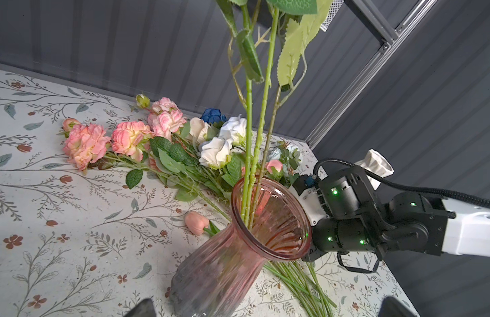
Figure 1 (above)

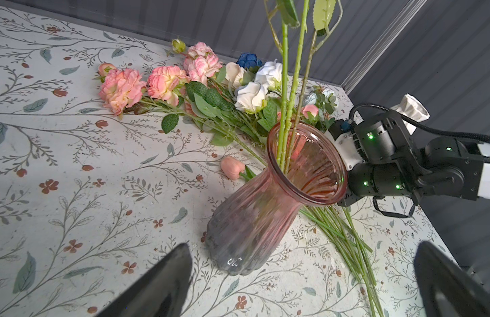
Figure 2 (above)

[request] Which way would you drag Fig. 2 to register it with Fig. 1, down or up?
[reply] down
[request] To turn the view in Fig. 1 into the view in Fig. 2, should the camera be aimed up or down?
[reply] down
